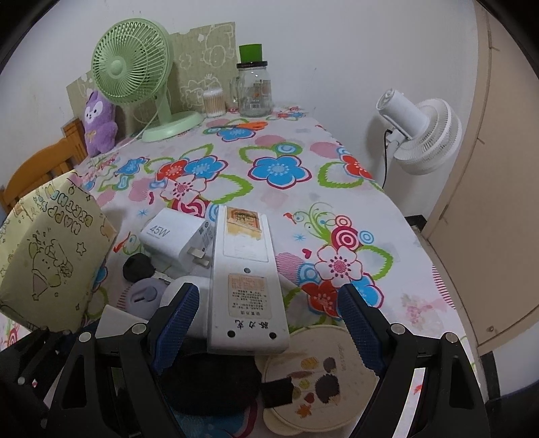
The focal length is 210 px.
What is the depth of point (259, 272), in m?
0.132
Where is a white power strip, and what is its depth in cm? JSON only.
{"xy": [246, 312], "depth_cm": 10.7}
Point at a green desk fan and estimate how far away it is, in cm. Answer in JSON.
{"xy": [128, 81], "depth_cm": 26.1}
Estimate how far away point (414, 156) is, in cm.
45.8
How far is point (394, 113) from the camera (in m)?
0.434
